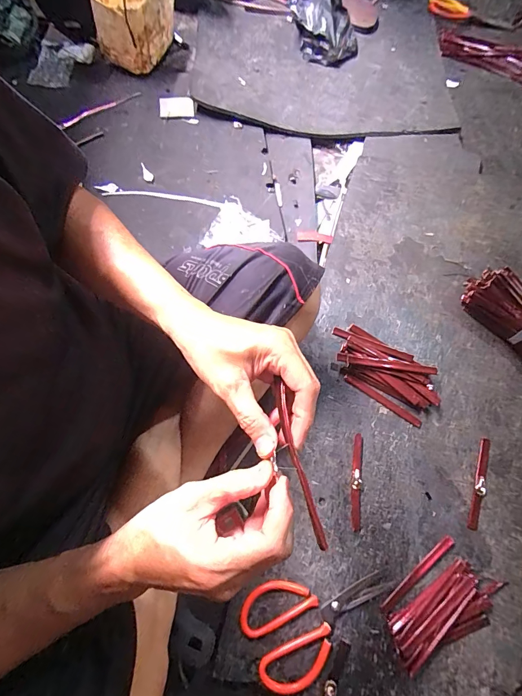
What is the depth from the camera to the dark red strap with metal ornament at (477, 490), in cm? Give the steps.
Edges: (488, 438), (472, 531)
Actual size parallel to the image plane ≈ 15.2 cm
Size in pixels = √((488 - 472)² + (531 - 438)²) = 94 px
Focal length ≈ 360 px
Distance = focal length × actual size / size in pixels = 360 × 15.2 / 94 = 58.2 cm
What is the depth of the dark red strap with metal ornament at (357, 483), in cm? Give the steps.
Edges: (357, 433), (355, 533)
Actual size parallel to the image plane ≈ 16.1 cm
Size in pixels = √((357 - 355)² + (533 - 433)²) = 100 px
Distance = focal length × actual size / size in pixels = 360 × 16.1 / 100 = 58.0 cm
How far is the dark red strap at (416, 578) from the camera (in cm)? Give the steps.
Edges: (452, 538), (381, 611)
Actual size parallel to the image plane ≈ 15.2 cm
Size in pixels = √((452 - 381)² + (611 - 538)²) = 102 px
Distance = focal length × actual size / size in pixels = 360 × 15.2 / 102 = 53.6 cm
